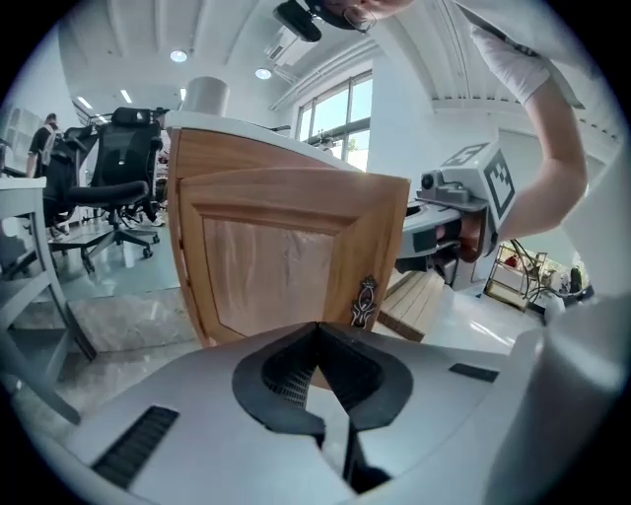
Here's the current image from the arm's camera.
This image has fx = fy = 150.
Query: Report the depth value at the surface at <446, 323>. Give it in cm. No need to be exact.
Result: In this image, the depth of the surface at <446, 323> is roughly 87 cm.
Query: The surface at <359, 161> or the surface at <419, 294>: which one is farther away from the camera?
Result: Between the surface at <359, 161> and the surface at <419, 294>, the object deeper in the scene is the surface at <359, 161>.
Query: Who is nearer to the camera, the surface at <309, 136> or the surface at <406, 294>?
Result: Of the surface at <309, 136> and the surface at <406, 294>, the camera is closer to the surface at <406, 294>.
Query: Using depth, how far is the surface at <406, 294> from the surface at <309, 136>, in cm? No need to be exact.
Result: The actual distance between the surface at <406, 294> and the surface at <309, 136> is close to 519 cm.
